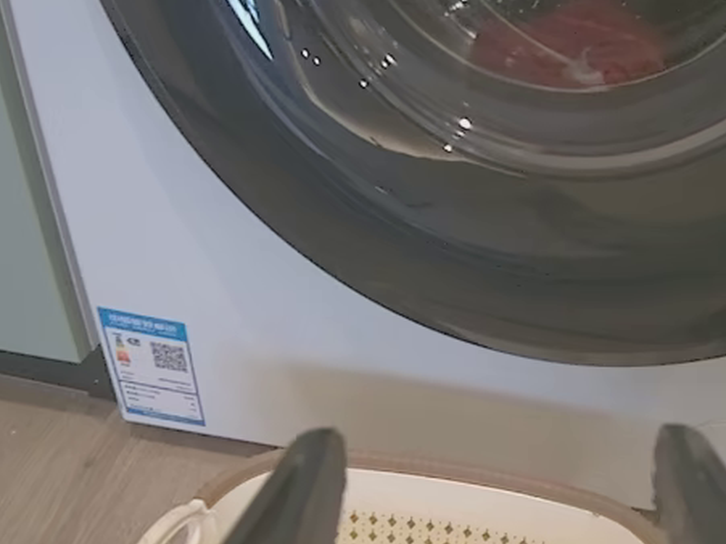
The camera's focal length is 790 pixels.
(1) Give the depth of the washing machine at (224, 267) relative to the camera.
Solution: 571mm
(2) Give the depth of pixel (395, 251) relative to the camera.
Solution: 477mm
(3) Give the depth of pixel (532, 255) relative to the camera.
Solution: 449mm
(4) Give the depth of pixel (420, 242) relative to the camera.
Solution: 470mm
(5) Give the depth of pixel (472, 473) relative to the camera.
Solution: 490mm
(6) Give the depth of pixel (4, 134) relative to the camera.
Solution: 562mm
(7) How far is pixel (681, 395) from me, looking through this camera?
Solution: 524mm
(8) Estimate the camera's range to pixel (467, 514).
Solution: 498mm
